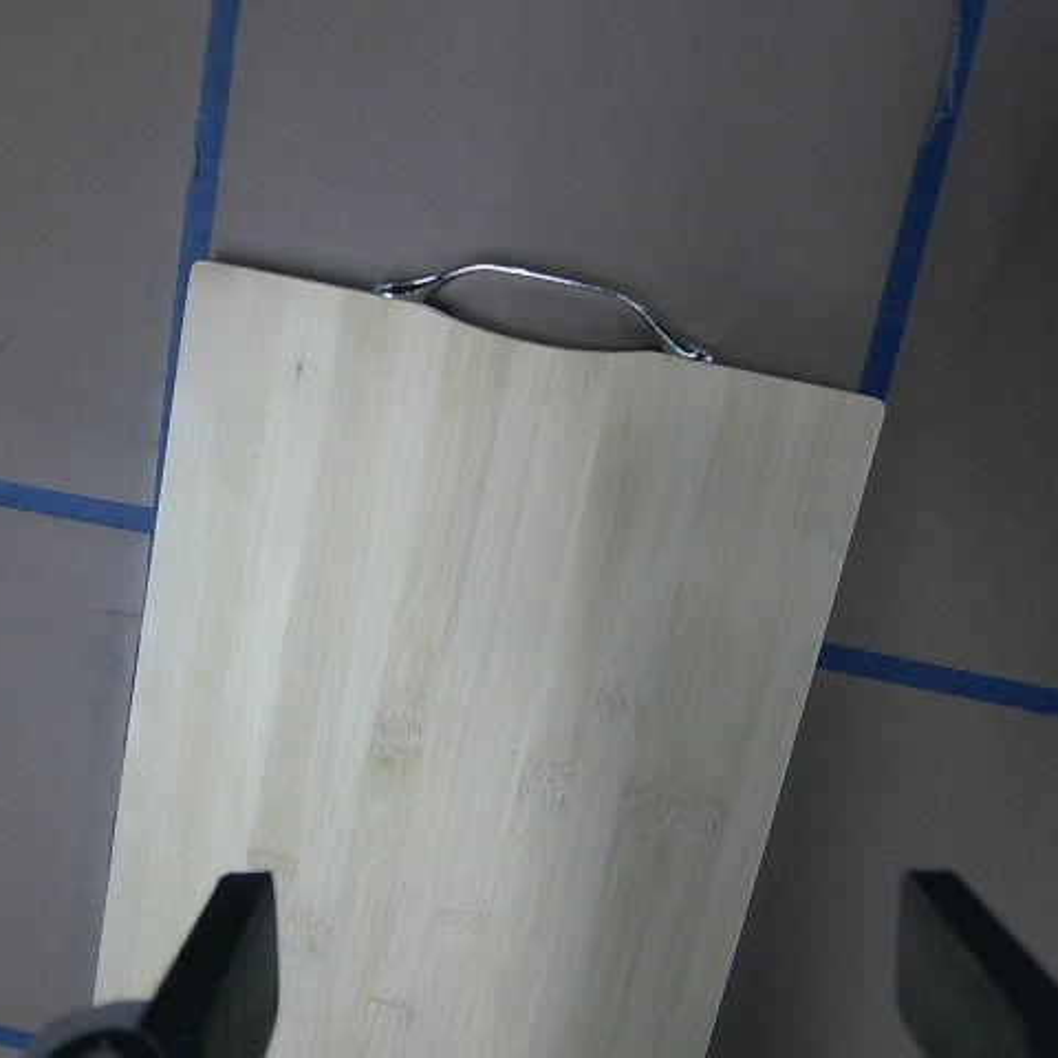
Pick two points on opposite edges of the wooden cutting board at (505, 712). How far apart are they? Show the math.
Physical span ≈ 23.9 cm
Endpoints: (143, 638), (784, 769)
Apparent span = √((784 − 143)² + (769 − 638)²) = 654 px
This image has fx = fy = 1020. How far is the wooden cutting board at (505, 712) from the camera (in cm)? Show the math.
Distance = focal length × physical span ÷ apparent span = 1020 × 23.9 ÷ 654 = 37.3 cm
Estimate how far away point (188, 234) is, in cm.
36.1
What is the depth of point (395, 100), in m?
0.347
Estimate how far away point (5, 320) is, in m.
0.373
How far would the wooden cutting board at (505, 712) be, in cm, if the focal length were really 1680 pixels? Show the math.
Distance = focal length × physical span ÷ apparent span = 1680 × 23.9 ÷ 654 = 61.4 cm
